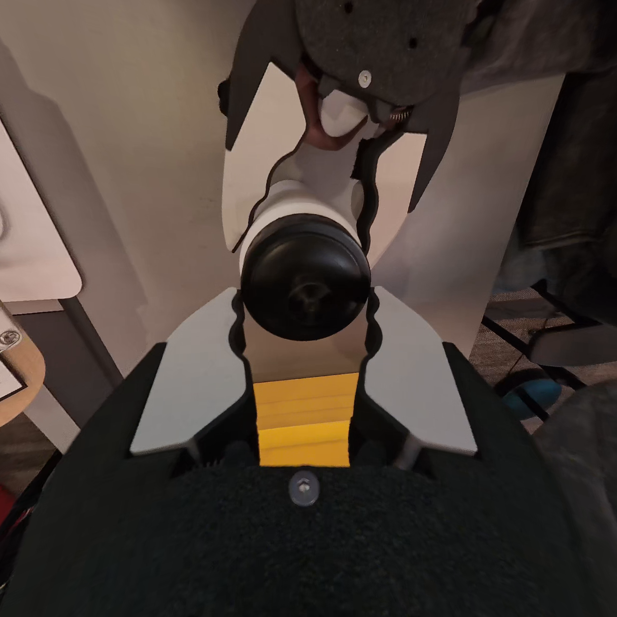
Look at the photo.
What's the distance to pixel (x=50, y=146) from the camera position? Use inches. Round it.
Roughly 10 inches from the viewpoint.
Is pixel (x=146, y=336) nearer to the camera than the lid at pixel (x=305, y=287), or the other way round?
That's the lid at pixel (x=305, y=287).
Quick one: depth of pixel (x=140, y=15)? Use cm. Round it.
The depth is 22 centimetres.
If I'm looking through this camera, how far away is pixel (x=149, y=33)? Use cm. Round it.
Approximately 22 centimetres.
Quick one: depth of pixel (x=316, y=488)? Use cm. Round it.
Somewhere near 5 centimetres.
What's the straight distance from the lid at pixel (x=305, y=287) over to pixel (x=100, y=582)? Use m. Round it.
Best guess: 0.10 metres.
